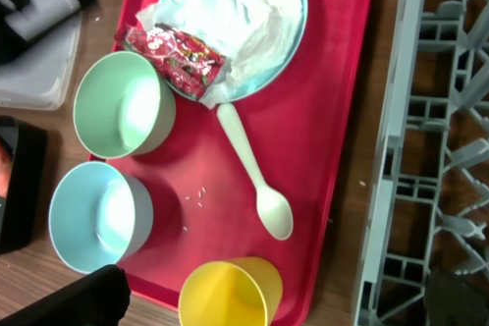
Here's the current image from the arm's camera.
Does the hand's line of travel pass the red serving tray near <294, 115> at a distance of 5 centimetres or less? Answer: yes
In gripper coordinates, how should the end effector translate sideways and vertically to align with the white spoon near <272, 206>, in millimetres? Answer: left by 4 millimetres; down by 98 millimetres
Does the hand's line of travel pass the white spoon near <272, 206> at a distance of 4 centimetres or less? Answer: no
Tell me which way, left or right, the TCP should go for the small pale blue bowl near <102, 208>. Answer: left
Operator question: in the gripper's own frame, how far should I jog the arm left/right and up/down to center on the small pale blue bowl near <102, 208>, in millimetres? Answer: left by 212 millimetres; down by 138 millimetres
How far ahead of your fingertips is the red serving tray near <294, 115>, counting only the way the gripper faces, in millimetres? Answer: approximately 251 millimetres
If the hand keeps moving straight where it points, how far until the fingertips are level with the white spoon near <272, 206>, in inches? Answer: approximately 7.9 inches
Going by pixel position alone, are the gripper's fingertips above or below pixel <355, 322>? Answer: above
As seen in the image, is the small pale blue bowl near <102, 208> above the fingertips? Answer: yes
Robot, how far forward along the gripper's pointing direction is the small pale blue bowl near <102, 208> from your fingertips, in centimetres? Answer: approximately 25.7 centimetres
